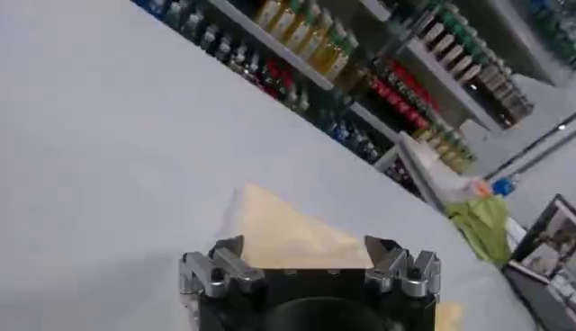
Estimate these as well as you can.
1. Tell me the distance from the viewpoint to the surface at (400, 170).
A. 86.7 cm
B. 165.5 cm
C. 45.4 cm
B
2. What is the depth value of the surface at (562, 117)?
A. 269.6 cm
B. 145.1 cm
B
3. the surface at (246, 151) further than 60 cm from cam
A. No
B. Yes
A
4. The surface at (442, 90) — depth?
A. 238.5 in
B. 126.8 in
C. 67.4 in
C
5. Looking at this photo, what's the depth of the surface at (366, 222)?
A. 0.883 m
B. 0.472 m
B
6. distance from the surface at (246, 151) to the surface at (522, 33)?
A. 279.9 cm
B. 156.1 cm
B
